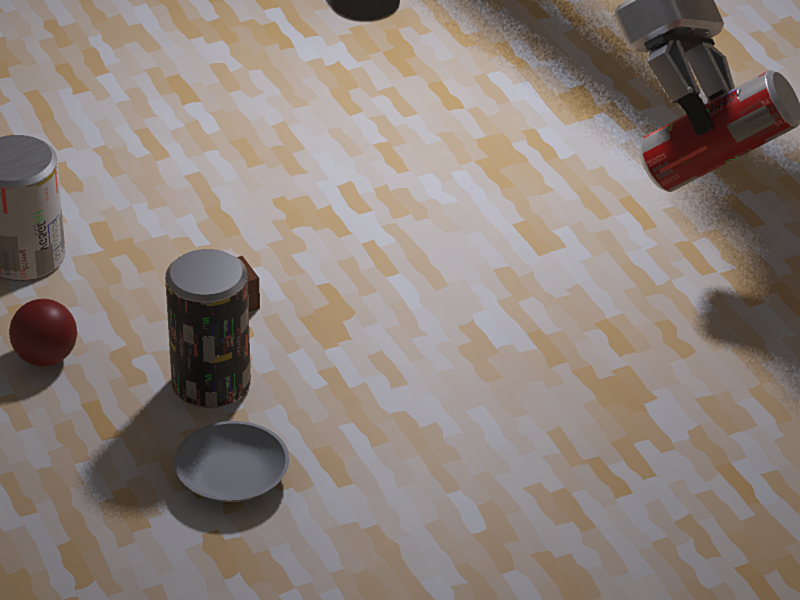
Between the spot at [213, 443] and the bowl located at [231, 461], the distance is 2 centimetres.
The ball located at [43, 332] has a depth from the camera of 205 centimetres.
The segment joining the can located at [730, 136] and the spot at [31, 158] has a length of 59 centimetres.
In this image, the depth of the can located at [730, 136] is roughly 207 centimetres.
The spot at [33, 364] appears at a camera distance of 207 centimetres.
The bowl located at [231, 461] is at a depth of 200 centimetres.
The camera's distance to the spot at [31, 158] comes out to 213 centimetres.
